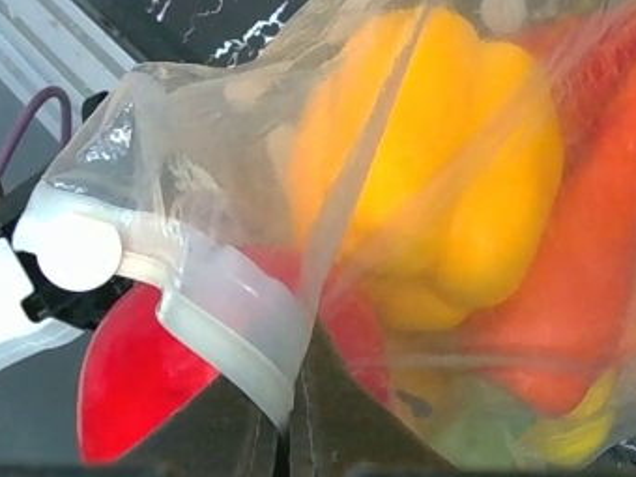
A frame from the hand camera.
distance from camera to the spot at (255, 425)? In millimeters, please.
Looks like 89 millimeters.
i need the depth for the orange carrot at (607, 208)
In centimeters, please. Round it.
Roughly 20 centimeters.
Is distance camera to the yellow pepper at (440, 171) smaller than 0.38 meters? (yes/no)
yes
